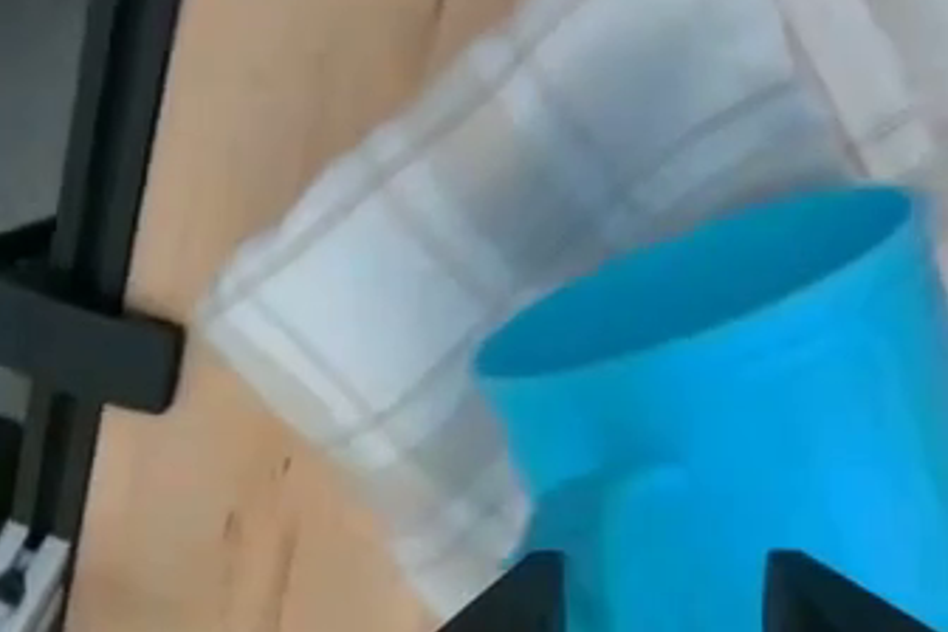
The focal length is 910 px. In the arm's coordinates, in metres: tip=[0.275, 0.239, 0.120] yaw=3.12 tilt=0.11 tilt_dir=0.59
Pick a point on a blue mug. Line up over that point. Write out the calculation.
Blue mug: pixel (726, 385)
Spot straight below the gripper: (678, 484)
Gap right in the image: about 0.007 m
Gap up in the image: about 0.015 m
Image right, in the arm's axes = (cos(yaw), sin(yaw)) = (cos(3.12), sin(3.12)) = (-1.000, 0.022)
Image up, in the arm's axes = (-sin(yaw), cos(yaw)) = (-0.022, -1.000)
Move = gap right * image right + gap up * image up = 0.007 * (-1.000, 0.022) + 0.015 * (-0.022, -1.000) = (-0.007, -0.015) m
Goal = tip + move = (0.275, 0.239) + (-0.007, -0.015) = (0.268, 0.224) m
Distance to move = sqrt((-0.007)^2 + (-0.015)^2) = 0.017 m
Lined up before moving (within 0.02 m)? 0.017 < 0.02, so yes
